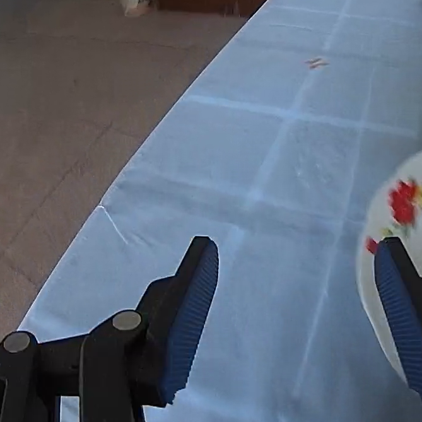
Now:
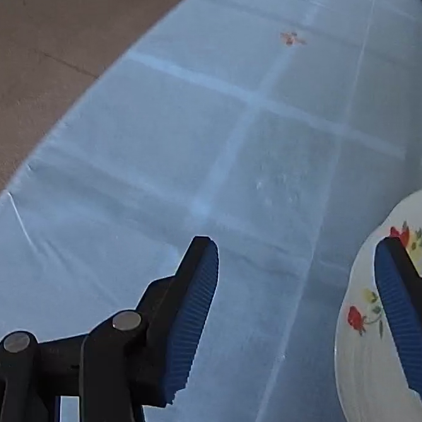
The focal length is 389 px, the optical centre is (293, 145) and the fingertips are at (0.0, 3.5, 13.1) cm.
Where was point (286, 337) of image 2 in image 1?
[327, 279]
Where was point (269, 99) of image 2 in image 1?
[301, 112]
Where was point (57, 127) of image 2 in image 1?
[134, 156]
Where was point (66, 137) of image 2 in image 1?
[142, 162]
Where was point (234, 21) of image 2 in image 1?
[265, 57]
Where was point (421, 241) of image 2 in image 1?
out of view
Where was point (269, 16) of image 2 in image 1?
[293, 49]
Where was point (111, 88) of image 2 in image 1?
[171, 123]
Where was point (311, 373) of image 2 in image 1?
[350, 305]
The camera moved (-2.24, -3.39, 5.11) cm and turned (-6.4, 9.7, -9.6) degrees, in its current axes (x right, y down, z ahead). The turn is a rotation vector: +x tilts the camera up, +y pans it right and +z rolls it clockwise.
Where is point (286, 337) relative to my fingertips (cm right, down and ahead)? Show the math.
In image 1: (327, 279)
Lens distortion: too large to triangulate
Estimated depth ≈ 15.0 cm
Right of the camera ≈ -0.3 cm
Down from the camera ≈ 8.1 cm
Offset = (right, down, depth) − fingertips = (-0.3, 8.1, 15.0) − (0.0, 3.5, 13.1) = (-0.3, 4.6, 1.9) cm
If I closed now, would that point be between the fingertips? no
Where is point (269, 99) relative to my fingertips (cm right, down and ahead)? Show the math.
In image 1: (301, 112)
Lens distortion: small
Without the rotation = (301, 112) rotated by (6.4, -9.7, 9.6) degrees = (244, 63)
Parallax in y = 63 − 99 = -36 px
Pixels from centre = 63 − 145 = -82 px
Depth = (focal length × move down − pixels from centre × move ahead) / parallax = (389 × (-3.39) − (-82) × 5.11) / (-36) = (-1318.71 − (-419.02)) / (-36) = -899.69 / (-36) = 25.0 cm
Right of the camera = (x − centre x) × depth / focal length = (269 − 293) × 25.0 / 389 = -1.5 cm
Down from the camera = (y − centre y) × depth / focal length = (99 − 145) × 25.0 / 389 = -3.0 cm
Offset = (right, down, depth) − fingertips = (-1.5, -3.0, 25.0) − (0.0, 3.5, 13.1) = (-1.5, -6.5, 11.9) cm
If I closed now, would that point be between the fingertips? no
